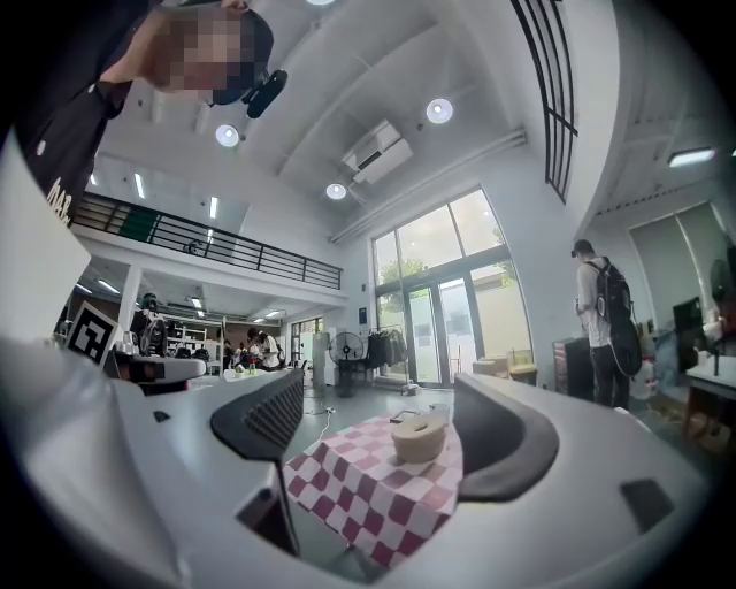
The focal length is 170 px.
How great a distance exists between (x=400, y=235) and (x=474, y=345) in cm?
344.9

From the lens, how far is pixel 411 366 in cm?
390.7

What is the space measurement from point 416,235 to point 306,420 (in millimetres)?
4694

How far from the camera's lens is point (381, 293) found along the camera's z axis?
16.029 feet

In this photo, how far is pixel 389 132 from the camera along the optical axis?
2.923m

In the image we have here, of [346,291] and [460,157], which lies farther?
[346,291]

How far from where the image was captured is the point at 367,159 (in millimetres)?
3048

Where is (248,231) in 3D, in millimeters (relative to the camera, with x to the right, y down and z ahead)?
(-3368, -1615, 3996)

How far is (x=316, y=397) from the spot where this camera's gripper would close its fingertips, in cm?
423.5

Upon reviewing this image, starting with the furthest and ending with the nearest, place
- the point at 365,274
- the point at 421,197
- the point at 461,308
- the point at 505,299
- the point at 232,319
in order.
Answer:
the point at 232,319, the point at 365,274, the point at 421,197, the point at 461,308, the point at 505,299

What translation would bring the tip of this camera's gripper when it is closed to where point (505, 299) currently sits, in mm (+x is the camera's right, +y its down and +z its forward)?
(2500, 108, 2695)

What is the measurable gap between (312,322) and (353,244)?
149.13 inches

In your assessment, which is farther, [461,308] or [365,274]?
[365,274]

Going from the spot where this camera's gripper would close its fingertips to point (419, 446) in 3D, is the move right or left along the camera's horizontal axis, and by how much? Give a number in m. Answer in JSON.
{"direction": "right", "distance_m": 0.158}

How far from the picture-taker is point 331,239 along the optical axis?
589.1cm

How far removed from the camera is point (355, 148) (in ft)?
10.827

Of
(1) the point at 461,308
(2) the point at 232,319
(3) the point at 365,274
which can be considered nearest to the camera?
(1) the point at 461,308

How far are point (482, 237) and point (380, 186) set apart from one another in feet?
11.131

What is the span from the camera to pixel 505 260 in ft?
9.388

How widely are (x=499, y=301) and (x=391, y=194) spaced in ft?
13.016

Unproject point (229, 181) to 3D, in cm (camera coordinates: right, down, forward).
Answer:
(-421.6, -323.5, 371.1)

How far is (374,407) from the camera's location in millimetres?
2720

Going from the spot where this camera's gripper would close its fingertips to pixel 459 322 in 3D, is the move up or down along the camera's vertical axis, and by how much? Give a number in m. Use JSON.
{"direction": "down", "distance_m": 0.601}

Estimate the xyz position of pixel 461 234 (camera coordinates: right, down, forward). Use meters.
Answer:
(2.016, -1.296, 3.588)

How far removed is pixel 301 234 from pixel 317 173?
1.965 metres

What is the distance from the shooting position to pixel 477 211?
3.385 m

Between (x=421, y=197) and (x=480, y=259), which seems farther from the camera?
(x=421, y=197)
